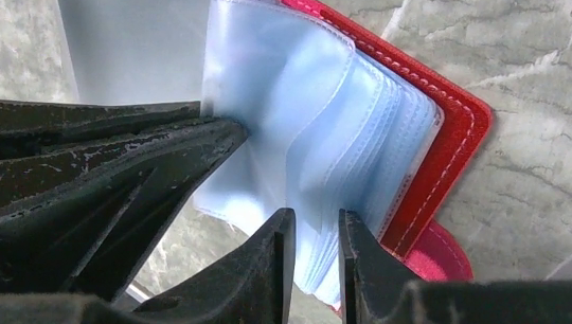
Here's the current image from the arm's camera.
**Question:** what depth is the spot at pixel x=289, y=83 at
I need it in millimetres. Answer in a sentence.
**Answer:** From where the picture was taken, the spot at pixel x=289, y=83 is about 142 mm away.

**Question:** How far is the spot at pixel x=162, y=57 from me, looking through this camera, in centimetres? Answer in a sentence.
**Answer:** The distance between the lens and the spot at pixel x=162, y=57 is 17.1 cm.

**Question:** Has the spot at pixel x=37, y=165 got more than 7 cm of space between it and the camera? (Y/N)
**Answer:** Y

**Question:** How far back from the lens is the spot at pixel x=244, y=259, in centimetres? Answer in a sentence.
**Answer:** The z-distance from the camera to the spot at pixel x=244, y=259 is 10.0 cm.

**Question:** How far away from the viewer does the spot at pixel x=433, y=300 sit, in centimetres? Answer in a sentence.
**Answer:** The spot at pixel x=433, y=300 appears at a camera distance of 3.2 cm.

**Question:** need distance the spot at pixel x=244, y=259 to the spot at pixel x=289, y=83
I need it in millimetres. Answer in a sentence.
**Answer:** The distance separating the spot at pixel x=244, y=259 and the spot at pixel x=289, y=83 is roughly 63 mm.

